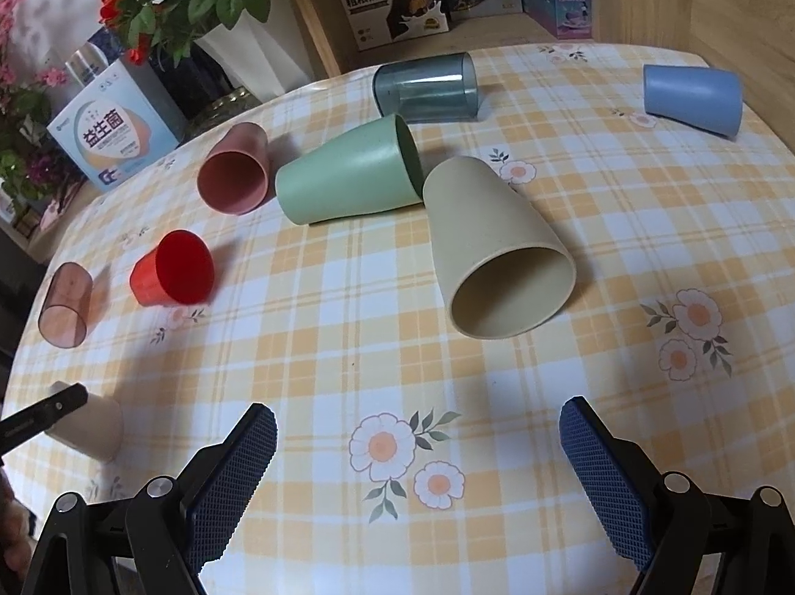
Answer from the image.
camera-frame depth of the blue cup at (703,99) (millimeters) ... 241
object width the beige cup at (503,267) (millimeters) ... 63
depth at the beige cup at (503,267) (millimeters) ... 228
